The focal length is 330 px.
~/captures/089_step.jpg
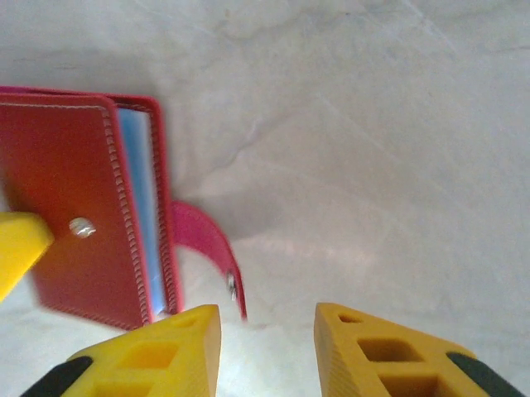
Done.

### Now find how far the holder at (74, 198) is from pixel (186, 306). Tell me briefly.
I'd say 7.3 cm.

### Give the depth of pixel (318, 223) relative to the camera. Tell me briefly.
That's 12.5 cm.

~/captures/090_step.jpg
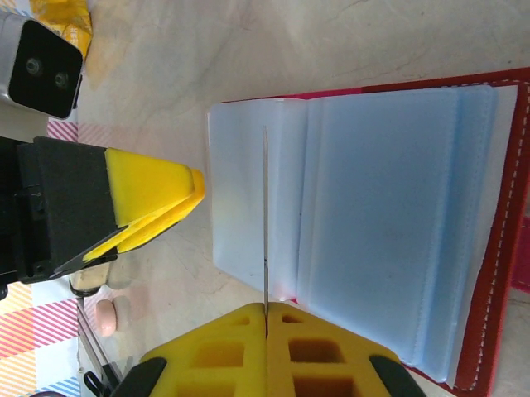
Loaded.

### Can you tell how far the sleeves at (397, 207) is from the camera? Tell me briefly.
11.5 cm or so.

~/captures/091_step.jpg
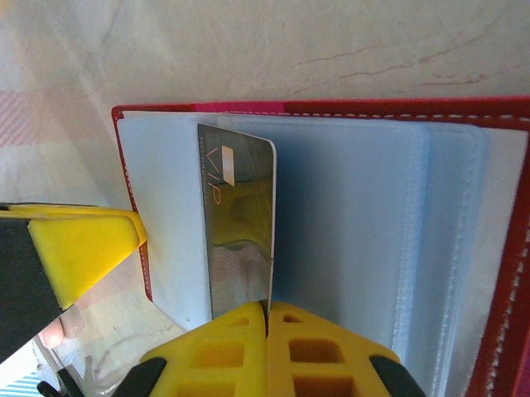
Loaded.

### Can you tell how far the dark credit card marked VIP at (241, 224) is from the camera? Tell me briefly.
Looks like 9.8 cm.

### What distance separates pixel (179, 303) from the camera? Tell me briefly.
I'd estimate 15.2 cm.

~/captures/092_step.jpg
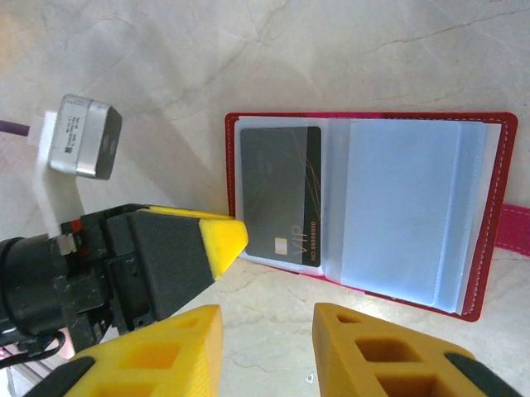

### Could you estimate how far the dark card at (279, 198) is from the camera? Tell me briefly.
It's 20.2 cm away.

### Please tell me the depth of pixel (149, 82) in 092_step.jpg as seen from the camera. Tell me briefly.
I'd say 25.8 cm.

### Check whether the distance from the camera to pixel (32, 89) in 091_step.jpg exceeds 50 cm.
no

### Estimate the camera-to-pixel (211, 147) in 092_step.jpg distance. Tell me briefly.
The depth is 23.7 cm.

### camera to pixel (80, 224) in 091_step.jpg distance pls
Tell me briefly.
The depth is 12.4 cm.

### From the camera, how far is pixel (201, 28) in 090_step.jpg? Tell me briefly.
22.8 cm, roughly.

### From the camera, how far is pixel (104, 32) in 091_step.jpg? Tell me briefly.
Depth: 15.0 cm.

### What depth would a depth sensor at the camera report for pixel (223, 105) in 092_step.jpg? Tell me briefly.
Maybe 22.4 cm.

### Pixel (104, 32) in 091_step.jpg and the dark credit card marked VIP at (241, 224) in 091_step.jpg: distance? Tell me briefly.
Roughly 12.0 cm.

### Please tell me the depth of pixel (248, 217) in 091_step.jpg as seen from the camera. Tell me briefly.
9.4 cm, roughly.

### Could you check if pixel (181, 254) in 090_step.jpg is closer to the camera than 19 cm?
no

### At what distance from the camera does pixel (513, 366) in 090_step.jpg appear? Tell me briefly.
Somewhere near 9.9 cm.

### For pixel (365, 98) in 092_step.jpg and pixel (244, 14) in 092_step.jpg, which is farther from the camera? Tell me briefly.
Farther: pixel (244, 14) in 092_step.jpg

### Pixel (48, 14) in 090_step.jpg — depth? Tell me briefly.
Around 41.9 cm.

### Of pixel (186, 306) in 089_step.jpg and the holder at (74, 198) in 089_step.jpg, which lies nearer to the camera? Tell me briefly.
The holder at (74, 198) in 089_step.jpg, I think.

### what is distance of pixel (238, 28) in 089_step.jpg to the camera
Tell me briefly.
That's 10.3 cm.

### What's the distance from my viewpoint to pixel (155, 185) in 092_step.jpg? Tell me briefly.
Roughly 27.7 cm.

